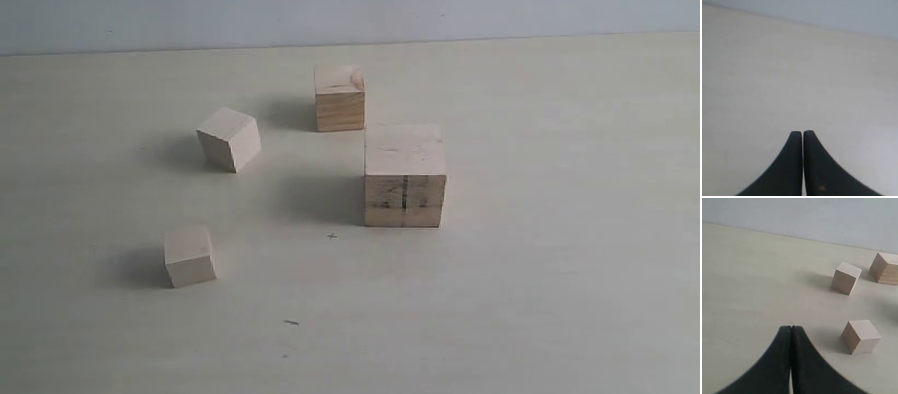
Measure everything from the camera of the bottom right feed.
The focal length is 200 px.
Nearer to the end effector: the pale cube @ (x=847, y=277) or the smallest cube @ (x=861, y=335)? -> Among the smallest cube @ (x=861, y=335) and the pale cube @ (x=847, y=277), the end effector's fingertips are closer to the smallest cube.
